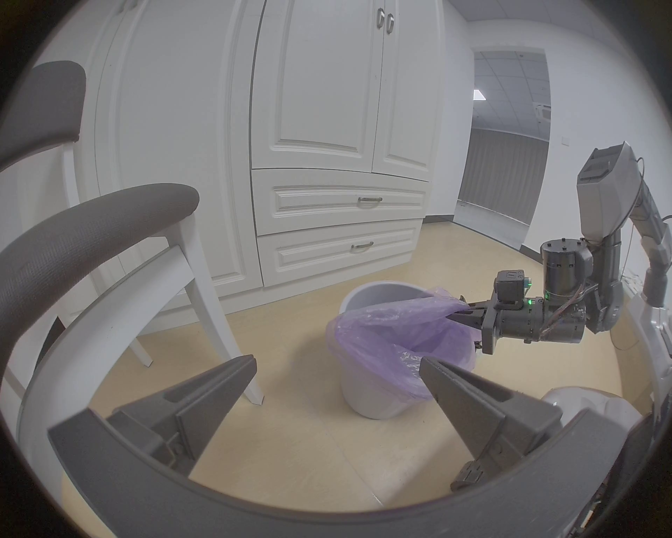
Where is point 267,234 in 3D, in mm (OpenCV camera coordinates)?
(-198, -103, 504)

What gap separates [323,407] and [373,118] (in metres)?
0.83

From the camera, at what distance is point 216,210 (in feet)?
1.31

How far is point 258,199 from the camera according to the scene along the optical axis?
0.44 meters

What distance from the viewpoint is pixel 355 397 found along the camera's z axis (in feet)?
1.01

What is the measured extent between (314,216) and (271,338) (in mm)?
394

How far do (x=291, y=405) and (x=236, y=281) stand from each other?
383 mm

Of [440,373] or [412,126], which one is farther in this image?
[412,126]

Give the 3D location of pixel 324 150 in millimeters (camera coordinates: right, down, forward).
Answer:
(-33, -345, 467)

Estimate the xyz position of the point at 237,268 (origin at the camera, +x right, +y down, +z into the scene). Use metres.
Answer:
(-0.294, -0.003, 0.503)

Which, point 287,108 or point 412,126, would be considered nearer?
point 287,108

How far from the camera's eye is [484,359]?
1.452ft

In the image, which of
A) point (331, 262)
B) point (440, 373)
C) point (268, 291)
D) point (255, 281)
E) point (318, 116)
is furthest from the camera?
point (331, 262)

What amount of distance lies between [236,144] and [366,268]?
67.6cm

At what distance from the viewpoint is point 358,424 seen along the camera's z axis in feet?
1.04

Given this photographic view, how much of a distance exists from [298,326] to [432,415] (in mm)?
451

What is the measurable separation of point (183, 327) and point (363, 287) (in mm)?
601

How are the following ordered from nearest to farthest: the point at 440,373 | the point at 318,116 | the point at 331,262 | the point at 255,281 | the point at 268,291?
the point at 440,373 → the point at 318,116 → the point at 255,281 → the point at 268,291 → the point at 331,262

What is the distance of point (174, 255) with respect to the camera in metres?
0.14

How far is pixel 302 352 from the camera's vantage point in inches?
18.76

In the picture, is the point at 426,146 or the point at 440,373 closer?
the point at 440,373

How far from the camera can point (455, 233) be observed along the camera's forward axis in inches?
65.21

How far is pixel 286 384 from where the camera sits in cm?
39.2
